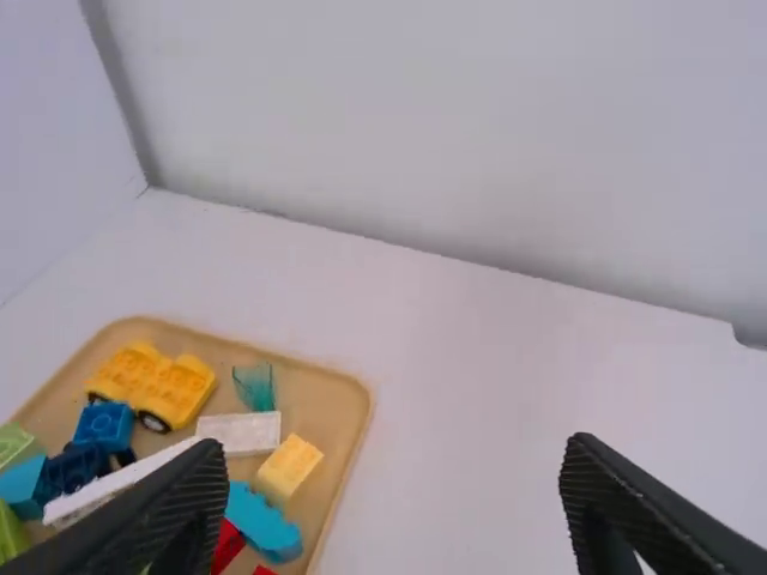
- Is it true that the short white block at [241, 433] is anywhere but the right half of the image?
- Yes
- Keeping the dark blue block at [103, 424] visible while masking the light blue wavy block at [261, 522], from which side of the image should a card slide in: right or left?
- Right
